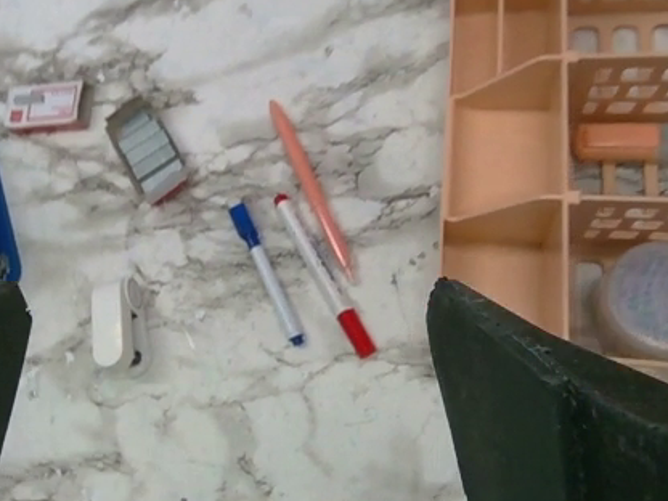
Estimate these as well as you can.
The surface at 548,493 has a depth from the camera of 9.5cm.
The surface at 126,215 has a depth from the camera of 50.2cm.
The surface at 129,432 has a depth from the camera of 46.1cm.
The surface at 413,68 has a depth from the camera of 49.5cm.
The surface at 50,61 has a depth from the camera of 55.0cm.
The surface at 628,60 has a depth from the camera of 37.9cm.
